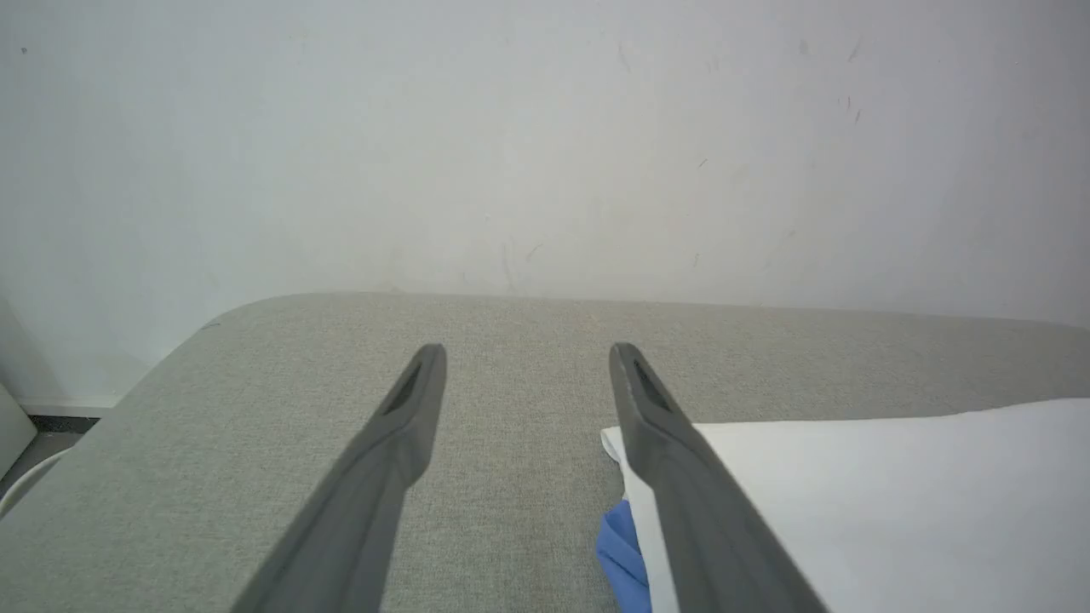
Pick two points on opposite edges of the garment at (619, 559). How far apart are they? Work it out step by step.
Real size ≈ 1.9 cm
Opposite edges: (601, 564), (641, 554)
Apparent size = √((641 − 601)² + (564 − 554)²) = 41 px
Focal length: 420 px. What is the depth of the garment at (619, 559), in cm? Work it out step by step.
Depth = focal length × real size ÷ apparent size = 420 × 1.9 ÷ 41 = 19.5 cm
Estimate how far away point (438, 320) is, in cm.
38.3
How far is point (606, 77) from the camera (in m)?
0.46
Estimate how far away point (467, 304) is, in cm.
41.1
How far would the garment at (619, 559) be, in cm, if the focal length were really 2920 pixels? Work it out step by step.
Depth = focal length × real size ÷ apparent size = 2920 × 1.9 ÷ 41 = 135.3 cm
